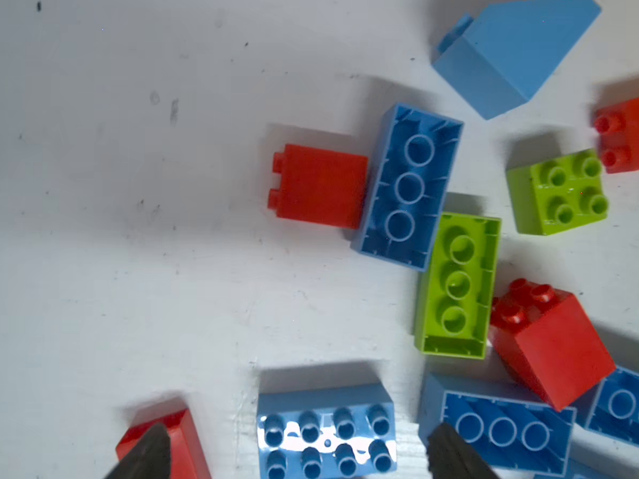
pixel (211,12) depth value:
7 inches
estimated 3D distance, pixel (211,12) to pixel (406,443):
9 inches
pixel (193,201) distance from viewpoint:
7 inches
